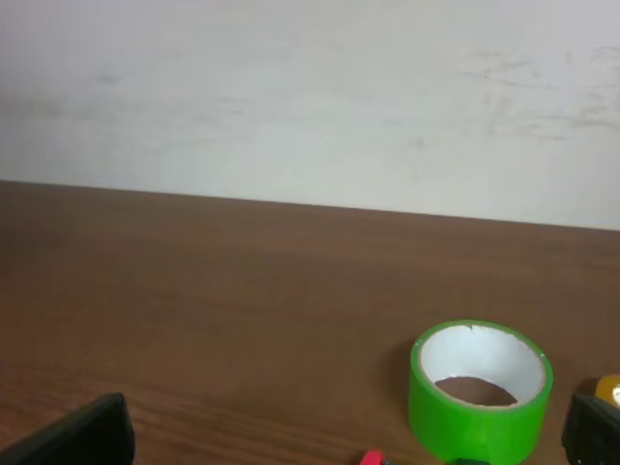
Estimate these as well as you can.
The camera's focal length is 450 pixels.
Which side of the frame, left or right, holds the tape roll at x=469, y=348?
right
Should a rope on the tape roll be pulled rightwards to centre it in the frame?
no
